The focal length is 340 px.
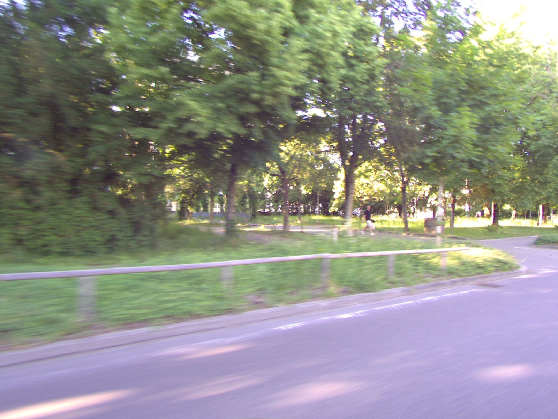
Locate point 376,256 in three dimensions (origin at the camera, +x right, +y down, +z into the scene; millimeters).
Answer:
(2045, 946, 7355)

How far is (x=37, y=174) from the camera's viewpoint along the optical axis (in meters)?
8.46

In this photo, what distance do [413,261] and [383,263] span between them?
106cm

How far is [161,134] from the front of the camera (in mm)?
8399

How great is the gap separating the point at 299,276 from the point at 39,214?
23.4 feet

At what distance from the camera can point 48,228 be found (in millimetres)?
8641

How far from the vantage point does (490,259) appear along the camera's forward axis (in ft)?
31.8

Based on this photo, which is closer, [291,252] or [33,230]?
[291,252]

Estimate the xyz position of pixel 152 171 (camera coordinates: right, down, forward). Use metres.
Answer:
(-3.67, -1.05, 9.79)

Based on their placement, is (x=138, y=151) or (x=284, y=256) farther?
(x=138, y=151)

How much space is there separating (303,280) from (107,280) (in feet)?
12.1

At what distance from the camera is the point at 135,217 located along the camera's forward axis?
10.6 m

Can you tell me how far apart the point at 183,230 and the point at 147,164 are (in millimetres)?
7979

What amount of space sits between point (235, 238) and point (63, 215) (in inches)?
229

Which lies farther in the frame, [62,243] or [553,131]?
[553,131]

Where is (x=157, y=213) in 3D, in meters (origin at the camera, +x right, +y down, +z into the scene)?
(-4.37, 0.12, 12.14)

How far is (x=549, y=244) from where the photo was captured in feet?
54.0

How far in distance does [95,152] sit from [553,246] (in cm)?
1909

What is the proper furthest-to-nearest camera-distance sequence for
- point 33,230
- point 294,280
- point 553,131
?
1. point 553,131
2. point 33,230
3. point 294,280

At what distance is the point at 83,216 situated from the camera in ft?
30.7

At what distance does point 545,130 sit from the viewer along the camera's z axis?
665 inches

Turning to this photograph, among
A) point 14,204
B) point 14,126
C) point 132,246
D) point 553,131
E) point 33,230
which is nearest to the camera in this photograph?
point 14,126

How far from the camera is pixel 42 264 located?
874cm
